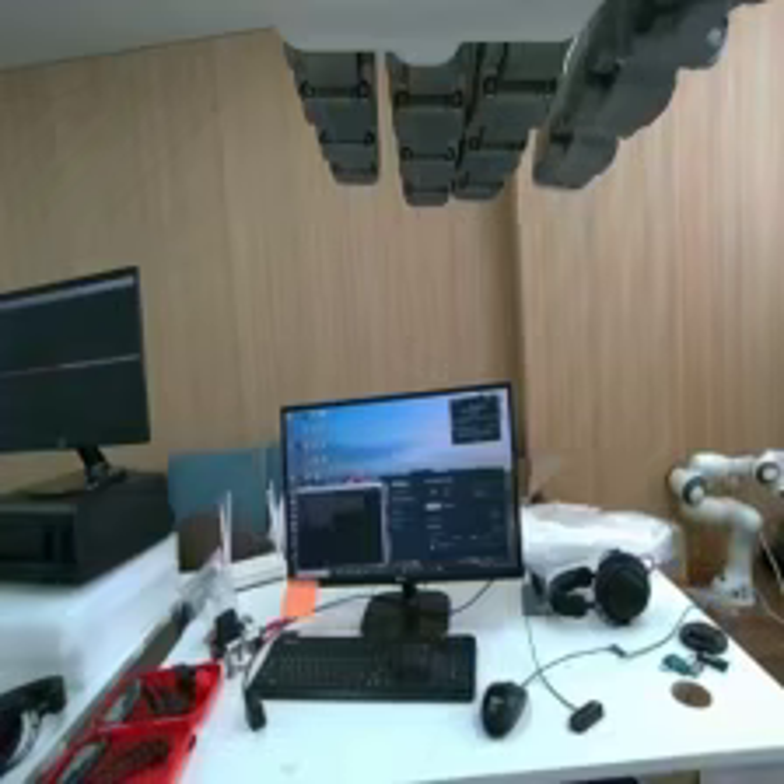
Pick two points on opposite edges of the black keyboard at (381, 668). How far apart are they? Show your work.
Actual size ≈ 43.1 cm
Opposite edges: (264, 666), (474, 671)
Size in pixels = √((474 − 264)² + (671 − 666)²) = 210 px
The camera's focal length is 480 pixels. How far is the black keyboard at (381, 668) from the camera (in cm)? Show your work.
Distance from the camera = focal length × actual size ÷ size in pixels = 480 × 43.1 ÷ 210 = 98.5 cm
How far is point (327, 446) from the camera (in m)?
1.141
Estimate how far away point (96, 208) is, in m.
2.906
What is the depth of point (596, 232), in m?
2.472
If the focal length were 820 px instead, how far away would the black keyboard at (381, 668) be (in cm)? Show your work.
Distance from the camera = focal length × actual size ÷ size in pixels = 820 × 43.1 ÷ 210 = 168.3 cm
